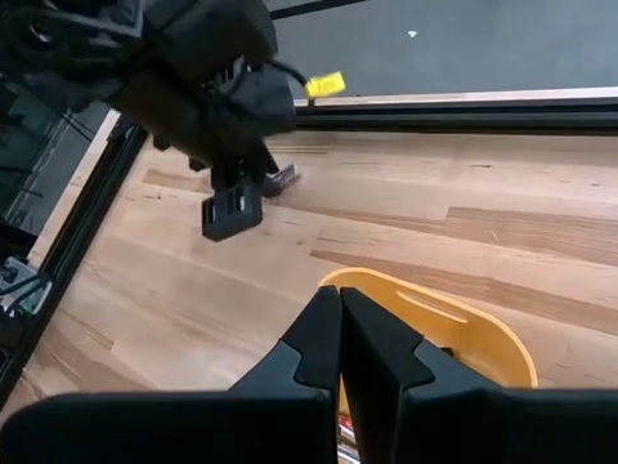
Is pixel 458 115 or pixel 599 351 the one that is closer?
pixel 599 351

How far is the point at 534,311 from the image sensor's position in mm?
283

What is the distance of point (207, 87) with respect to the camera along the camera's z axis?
1.050 ft

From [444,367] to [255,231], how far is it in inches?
15.80

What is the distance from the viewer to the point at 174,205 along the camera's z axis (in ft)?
1.84

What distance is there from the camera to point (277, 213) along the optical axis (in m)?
0.45

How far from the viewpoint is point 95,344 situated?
0.53 meters

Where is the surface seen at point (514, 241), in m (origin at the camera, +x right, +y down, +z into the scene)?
(0.151, 0.007, 0.309)

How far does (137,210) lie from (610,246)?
1.831 feet

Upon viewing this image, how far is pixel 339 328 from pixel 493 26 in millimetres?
1733

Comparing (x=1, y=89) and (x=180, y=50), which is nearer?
(x=180, y=50)

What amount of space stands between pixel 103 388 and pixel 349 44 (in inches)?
70.12

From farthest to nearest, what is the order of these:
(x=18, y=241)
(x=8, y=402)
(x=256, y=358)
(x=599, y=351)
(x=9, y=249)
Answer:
(x=18, y=241) → (x=9, y=249) → (x=8, y=402) → (x=256, y=358) → (x=599, y=351)

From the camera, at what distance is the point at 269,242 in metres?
0.44

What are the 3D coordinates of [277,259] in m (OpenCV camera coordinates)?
(-0.032, 0.028, 0.424)

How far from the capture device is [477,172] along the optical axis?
348mm

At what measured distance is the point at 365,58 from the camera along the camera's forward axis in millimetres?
1782

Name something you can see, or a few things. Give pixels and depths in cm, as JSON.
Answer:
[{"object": "yellow tray", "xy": [451, 316], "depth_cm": 25.3}]
